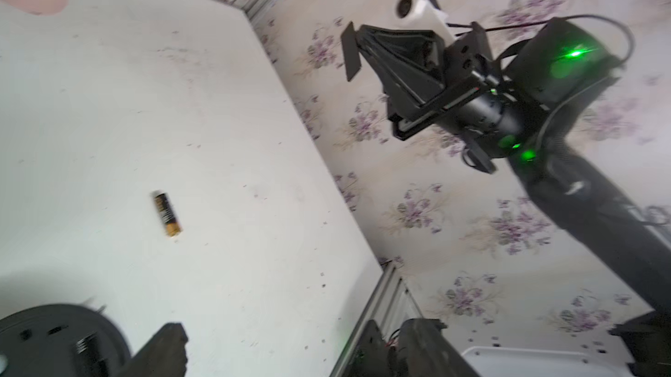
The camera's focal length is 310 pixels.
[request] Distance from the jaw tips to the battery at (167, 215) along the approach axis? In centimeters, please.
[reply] 24.1
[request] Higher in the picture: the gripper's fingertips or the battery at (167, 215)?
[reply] the battery at (167, 215)
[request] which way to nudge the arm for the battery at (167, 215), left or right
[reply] left
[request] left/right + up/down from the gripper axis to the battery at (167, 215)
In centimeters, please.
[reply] 15.7 left, 13.6 down
